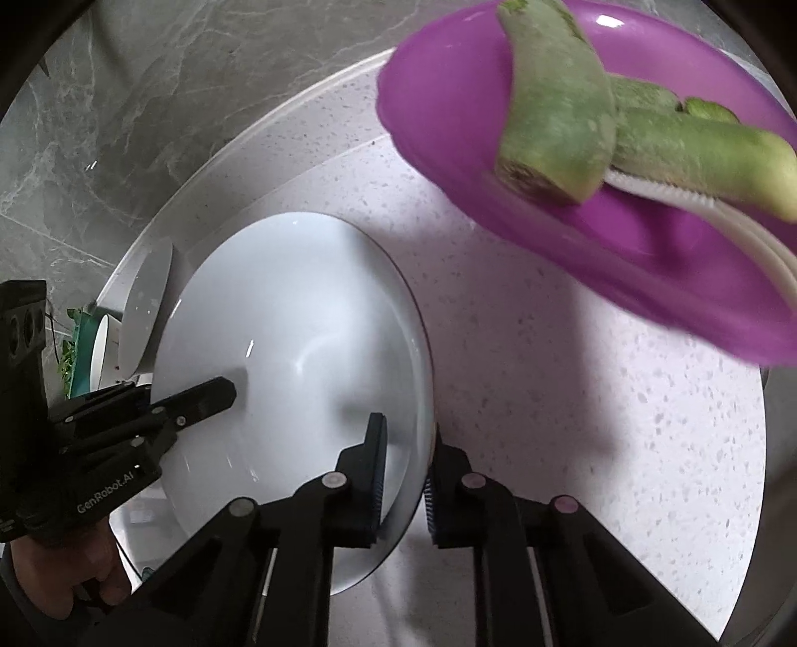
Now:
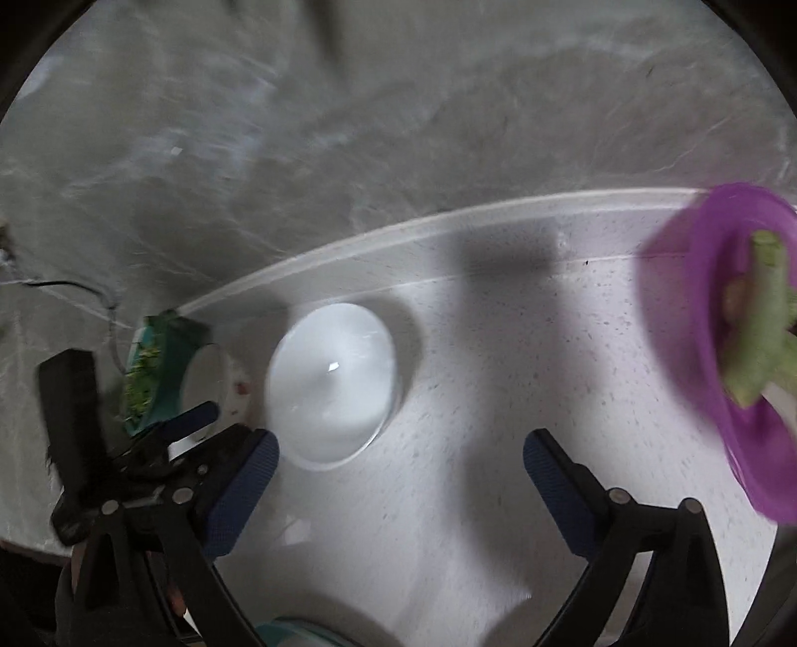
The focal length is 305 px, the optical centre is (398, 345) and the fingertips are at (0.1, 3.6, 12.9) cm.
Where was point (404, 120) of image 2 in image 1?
[167, 84]
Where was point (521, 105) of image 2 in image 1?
[234, 34]
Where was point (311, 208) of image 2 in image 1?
[142, 174]
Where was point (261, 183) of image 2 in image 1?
[107, 164]
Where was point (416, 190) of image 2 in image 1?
[200, 132]
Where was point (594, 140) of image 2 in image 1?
[310, 27]
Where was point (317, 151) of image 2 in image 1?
[127, 128]
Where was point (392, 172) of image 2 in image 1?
[177, 125]
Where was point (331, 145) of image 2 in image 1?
[133, 121]
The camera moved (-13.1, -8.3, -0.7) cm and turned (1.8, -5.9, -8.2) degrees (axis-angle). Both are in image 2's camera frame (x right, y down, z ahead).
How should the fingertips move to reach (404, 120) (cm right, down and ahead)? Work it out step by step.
Same point in image 1: (167, 84)
Lens distortion: too large to triangulate
Estimated depth ≈ 13.5 cm
Right of the camera ≈ 0.3 cm
Down from the camera ≈ -12.4 cm
Offset = (right, down, depth) - fingertips = (0.3, -12.4, 13.5) - (0.1, 3.6, 12.9) = (0.2, -16.0, 0.6) cm
Between the fingers? no
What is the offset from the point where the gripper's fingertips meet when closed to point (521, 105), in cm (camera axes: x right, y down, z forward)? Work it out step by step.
Same point in image 1: (234, 34)
Lens distortion: too large to triangulate
Estimated depth ≈ 11.4 cm
Right of the camera ≈ 6.5 cm
Down from the camera ≈ -12.6 cm
Offset = (right, down, depth) - fingertips = (6.5, -12.6, 11.4) - (0.1, 3.6, 12.9) = (6.4, -16.2, -1.5) cm
Between the fingers? no
